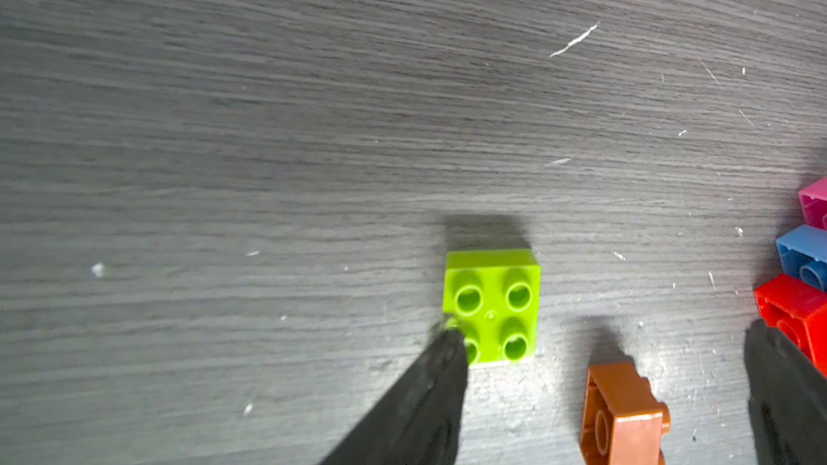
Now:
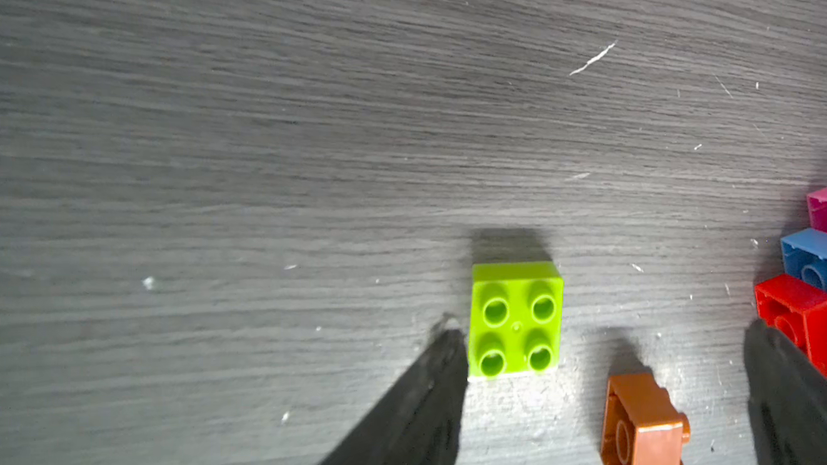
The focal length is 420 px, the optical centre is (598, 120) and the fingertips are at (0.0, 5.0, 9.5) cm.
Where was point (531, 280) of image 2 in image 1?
[506, 268]
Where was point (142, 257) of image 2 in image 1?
[90, 243]
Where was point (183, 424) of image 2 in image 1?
[137, 416]
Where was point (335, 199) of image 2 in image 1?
[300, 183]
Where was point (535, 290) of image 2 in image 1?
[510, 278]
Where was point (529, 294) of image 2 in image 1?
[504, 282]
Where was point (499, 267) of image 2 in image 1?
[473, 254]
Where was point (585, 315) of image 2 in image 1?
[565, 304]
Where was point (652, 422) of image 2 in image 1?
[632, 412]
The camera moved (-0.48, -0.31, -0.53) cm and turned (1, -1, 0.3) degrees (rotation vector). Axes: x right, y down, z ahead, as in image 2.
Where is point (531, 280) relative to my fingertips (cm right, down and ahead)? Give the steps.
In image 1: (506, 268)
Lens distortion: small
Corrected for the turn = (506, 268) rotated by (-1, 1, -0.3) degrees = (514, 276)
Disparity in x = 514 - 531 = -17 px
Pixels from centre = 514 - 598 = -84 px
Depth = (focal length × move right - pixels from centre × move ahead) / disparity = (420 × (-0.48) - (-84) × (-0.53)) / (-17) = (-201.6 - 44.52) / (-17) = -246.12 / (-17) = 14.5 cm
Right of the camera ≈ -2.3 cm
Down from the camera ≈ 5.2 cm
From the fingertips = (right, down, depth) - fingertips = (-2.3, 5.2, 14.5) - (0.0, 5.0, 9.5) = (-2.3, 0.2, 5.0) cm
Between the fingers? no
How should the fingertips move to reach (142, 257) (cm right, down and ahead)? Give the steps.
In image 1: (90, 243)
Lens distortion: small
Corrected for the turn = (90, 243) rotated by (-1, 1, -0.3) degrees = (106, 251)
Disparity in x = 106 - 142 = -36 px
Pixels from centre = 106 - 598 = -492 px
Depth = (focal length × move right - pixels from centre × move ahead) / disparity = (420 × (-0.48) - (-492) × (-0.53)) / (-36) = (-201.6 - 260.76) / (-36) = -462.36 / (-36) = 12.8 cm
Right of the camera ≈ -14.0 cm
Down from the camera ≈ 4.0 cm
From the fingertips = (right, down, depth) - fingertips = (-14.0, 4.0, 12.8) - (0.0, 5.0, 9.5) = (-14.0, -1.0, 3.3) cm
Between the fingers? no
